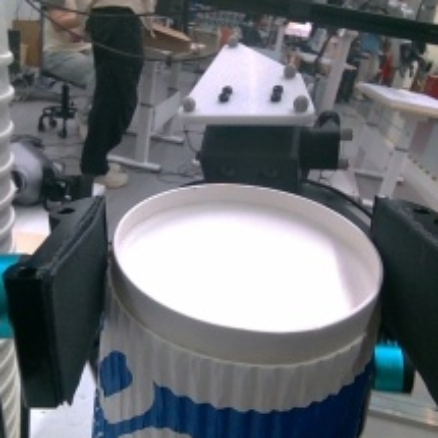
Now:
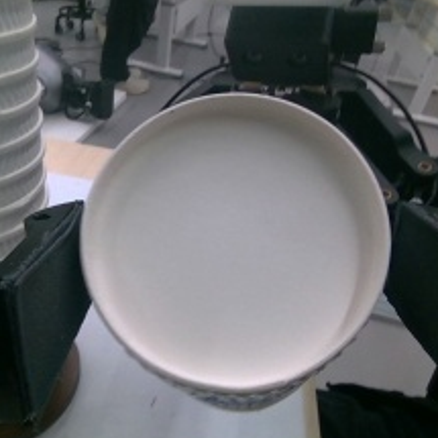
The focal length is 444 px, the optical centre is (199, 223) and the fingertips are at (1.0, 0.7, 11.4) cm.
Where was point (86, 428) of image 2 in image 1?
out of view
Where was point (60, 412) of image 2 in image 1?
out of view
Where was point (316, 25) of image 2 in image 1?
[285, 142]
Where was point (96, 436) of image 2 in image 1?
out of view
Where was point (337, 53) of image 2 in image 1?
[305, 169]
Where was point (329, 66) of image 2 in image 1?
[298, 181]
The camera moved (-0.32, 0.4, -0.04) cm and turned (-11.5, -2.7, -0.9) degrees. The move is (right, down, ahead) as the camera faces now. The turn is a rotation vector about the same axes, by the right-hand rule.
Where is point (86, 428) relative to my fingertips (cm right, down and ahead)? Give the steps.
Same point in image 1: out of view, so can't triangulate
Depth by eye ~ 30.1 cm
Right of the camera = (x - centre x) * depth / focal length = (86 - 199) * 30.1 / 444 = -7.7 cm
Down from the camera = (y - centre y) * depth / focal length = (428 - 223) * 30.1 / 444 = 13.9 cm
From the fingertips = (right, down, depth) - fingertips = (-7.7, 13.9, 30.1) - (1.0, 0.7, 11.4) = (-8.7, 13.2, 18.7) cm
Between the fingers? no
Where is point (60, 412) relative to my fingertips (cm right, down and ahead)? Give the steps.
Same point in image 1: out of view, so can't triangulate
Depth by eye ~ 30.2 cm
Right of the camera ~ -9.6 cm
Down from the camera ~ 12.9 cm
From the fingertips = (right, down, depth) - fingertips = (-9.6, 12.9, 30.2) - (1.0, 0.7, 11.4) = (-10.6, 12.2, 18.8) cm
Between the fingers? no
